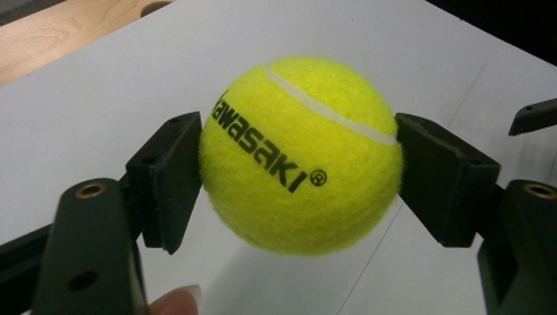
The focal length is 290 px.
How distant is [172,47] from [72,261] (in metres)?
0.257

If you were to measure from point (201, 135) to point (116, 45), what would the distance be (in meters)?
0.226

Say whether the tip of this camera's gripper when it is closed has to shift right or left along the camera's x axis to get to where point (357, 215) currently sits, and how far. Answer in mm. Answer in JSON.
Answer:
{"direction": "right", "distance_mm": 19}

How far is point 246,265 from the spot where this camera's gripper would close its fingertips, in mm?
109

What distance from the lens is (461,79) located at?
306 mm

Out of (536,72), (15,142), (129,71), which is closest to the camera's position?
(15,142)

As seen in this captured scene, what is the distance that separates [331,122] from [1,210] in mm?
218

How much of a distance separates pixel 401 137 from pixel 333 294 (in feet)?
0.412

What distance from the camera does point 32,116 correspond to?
21.7 centimetres

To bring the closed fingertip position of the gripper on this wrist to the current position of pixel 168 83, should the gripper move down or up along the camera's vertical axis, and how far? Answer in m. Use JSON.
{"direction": "up", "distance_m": 0.060}

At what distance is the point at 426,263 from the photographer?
0.661 ft

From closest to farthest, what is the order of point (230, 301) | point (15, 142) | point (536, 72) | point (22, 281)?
1. point (22, 281)
2. point (230, 301)
3. point (15, 142)
4. point (536, 72)

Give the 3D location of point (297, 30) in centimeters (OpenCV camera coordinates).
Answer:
(2.1, -13.7, 30.8)

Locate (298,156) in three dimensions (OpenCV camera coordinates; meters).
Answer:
(0.006, 0.000, 0.082)

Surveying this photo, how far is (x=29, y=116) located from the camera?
216 millimetres

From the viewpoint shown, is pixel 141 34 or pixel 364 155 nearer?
pixel 364 155

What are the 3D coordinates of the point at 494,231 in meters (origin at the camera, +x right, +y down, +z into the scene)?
(0.056, 0.019, 0.073)

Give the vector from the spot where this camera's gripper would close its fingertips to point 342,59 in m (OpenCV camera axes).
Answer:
(0.061, -0.097, 0.187)

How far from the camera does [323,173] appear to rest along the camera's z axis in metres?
0.081

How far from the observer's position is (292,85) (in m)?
0.088

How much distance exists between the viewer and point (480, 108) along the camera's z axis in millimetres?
287

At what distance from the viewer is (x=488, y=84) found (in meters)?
0.307

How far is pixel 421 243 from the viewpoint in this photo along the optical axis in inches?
8.20

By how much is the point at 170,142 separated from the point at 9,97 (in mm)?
229

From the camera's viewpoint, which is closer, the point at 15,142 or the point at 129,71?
the point at 15,142

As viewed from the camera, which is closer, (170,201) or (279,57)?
(170,201)

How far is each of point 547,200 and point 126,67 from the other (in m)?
0.286
